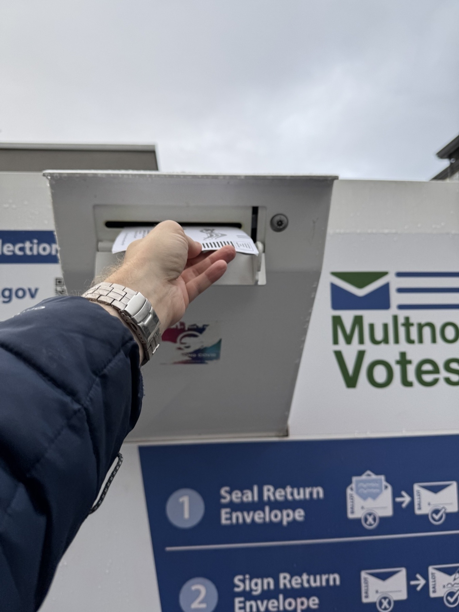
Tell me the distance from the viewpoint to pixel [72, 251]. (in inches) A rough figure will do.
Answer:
37 in.
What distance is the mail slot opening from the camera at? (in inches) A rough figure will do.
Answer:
37 in.
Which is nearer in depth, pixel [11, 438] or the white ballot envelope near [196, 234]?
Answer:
Pixel [11, 438].
